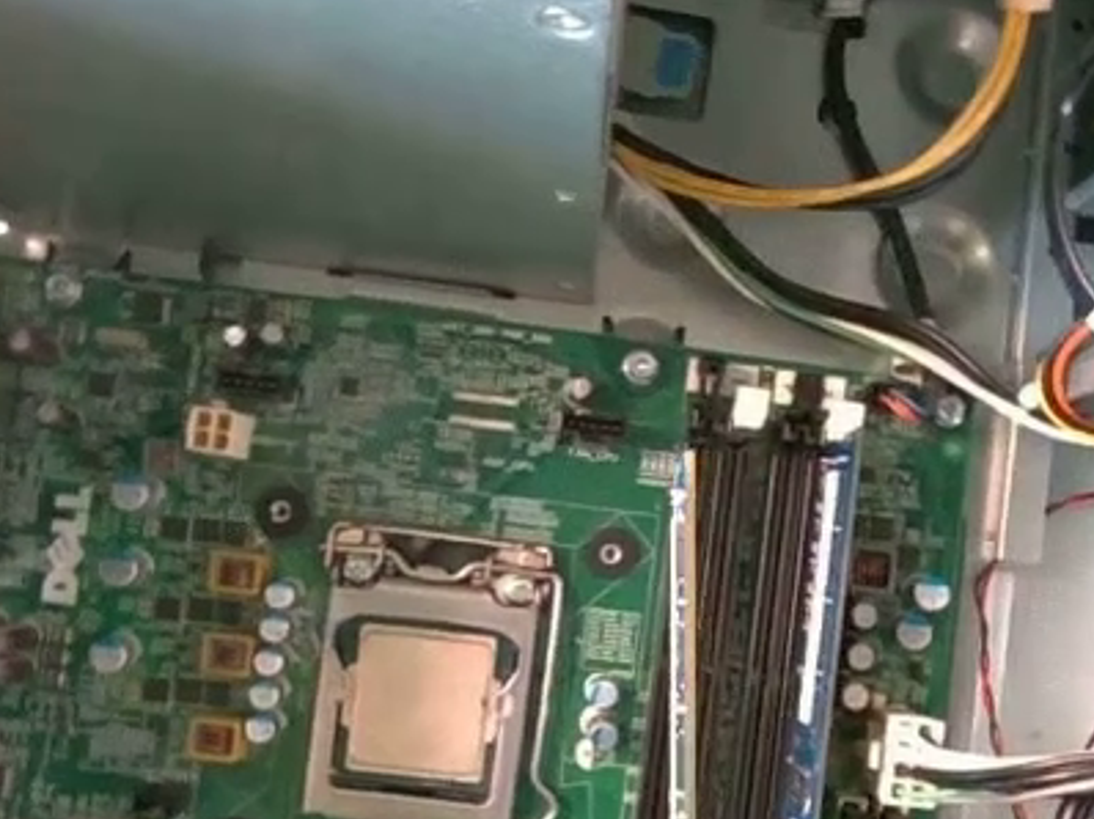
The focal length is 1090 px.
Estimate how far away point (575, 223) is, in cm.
19.9
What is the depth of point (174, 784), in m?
0.240
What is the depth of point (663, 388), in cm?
25.1
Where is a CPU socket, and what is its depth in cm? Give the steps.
Location: (443, 619)
Edges: (319, 688), (543, 711)
Size in the image = √((543 − 319)² + (711 − 688)²) = 225 px
Actual size ≈ 4.9 cm
Distance = focal length × actual size / size in the image = 1090 × 4.9 / 225 = 23.7 cm
